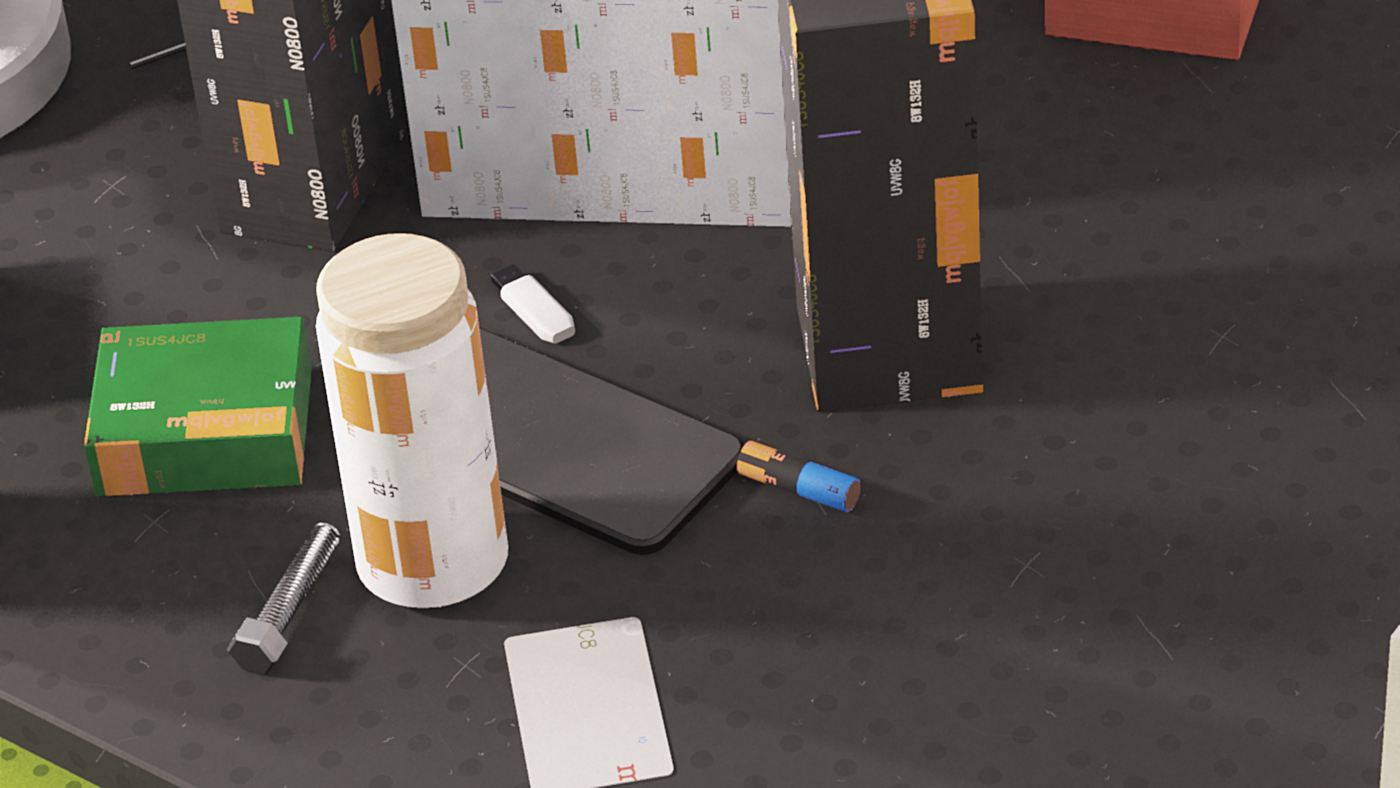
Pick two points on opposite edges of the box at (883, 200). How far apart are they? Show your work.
Actual size ≈ 7.6 cm
Opposite edges: (791, 206), (977, 194)
Size in pixels = √((977 − 791)² + (206 − 194)²) = 186 px
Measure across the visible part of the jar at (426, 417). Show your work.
Actual size ≈ 6.0 cm
Opposite edges: (334, 433), (489, 407)
Size in pixels = √((489 − 334)² + (433 − 407)²) = 157 px
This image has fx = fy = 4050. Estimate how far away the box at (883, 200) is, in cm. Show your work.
Depth = focal length × actual size / size in pixels = 4050 × 7.6 / 186 = 165.5 cm
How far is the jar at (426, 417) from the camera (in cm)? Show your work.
Depth = focal length × actual size / size in pixels = 4050 × 6.0 / 157 = 154.8 cm
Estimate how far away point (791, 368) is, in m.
1.696
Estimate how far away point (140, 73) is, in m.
1.879
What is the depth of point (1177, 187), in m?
1.769
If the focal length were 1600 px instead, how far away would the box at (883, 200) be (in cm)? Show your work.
Depth = focal length × actual size / size in pixels = 1600 × 7.6 / 186 = 65.4 cm
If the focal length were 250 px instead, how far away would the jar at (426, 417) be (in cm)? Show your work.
Depth = focal length × actual size / size in pixels = 250 × 6.0 / 157 = 9.6 cm
